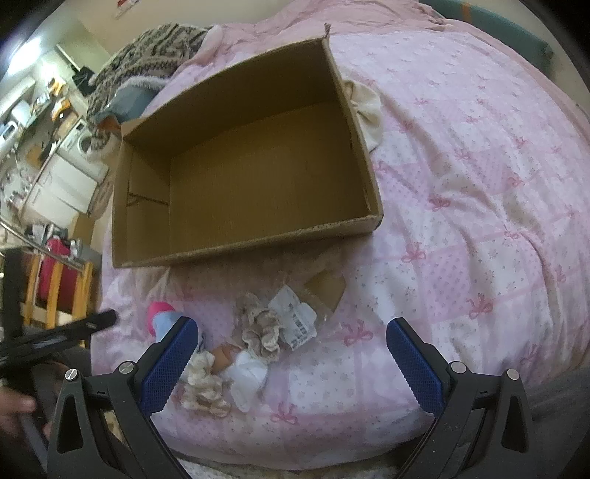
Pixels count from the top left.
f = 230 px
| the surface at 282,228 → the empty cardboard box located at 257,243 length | 0.098 m |
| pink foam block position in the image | not in frame |
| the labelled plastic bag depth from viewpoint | 0.188 m |
